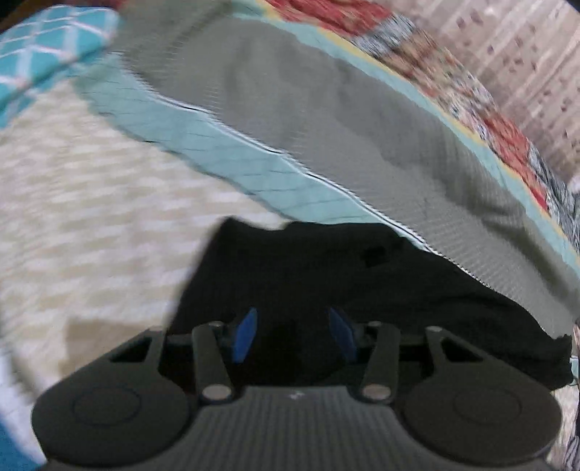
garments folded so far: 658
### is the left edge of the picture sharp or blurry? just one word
blurry

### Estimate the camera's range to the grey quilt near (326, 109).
About 38.4 centimetres.

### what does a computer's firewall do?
filters network traffic

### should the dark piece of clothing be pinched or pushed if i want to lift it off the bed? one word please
pinched

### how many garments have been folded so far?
658 garments

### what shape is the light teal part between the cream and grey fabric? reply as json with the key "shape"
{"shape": "long narrow band"}

